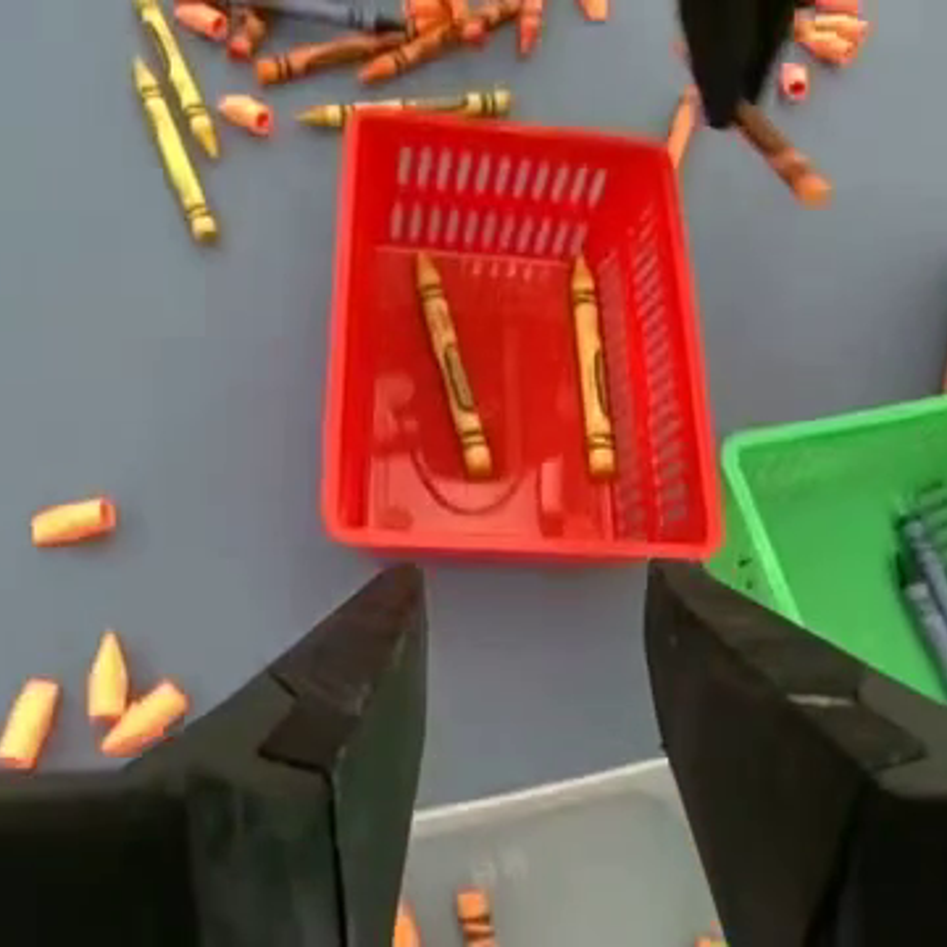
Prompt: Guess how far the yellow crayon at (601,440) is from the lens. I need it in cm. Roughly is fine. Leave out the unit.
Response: 30

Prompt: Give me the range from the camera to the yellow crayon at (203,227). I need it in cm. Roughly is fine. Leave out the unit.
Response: 31

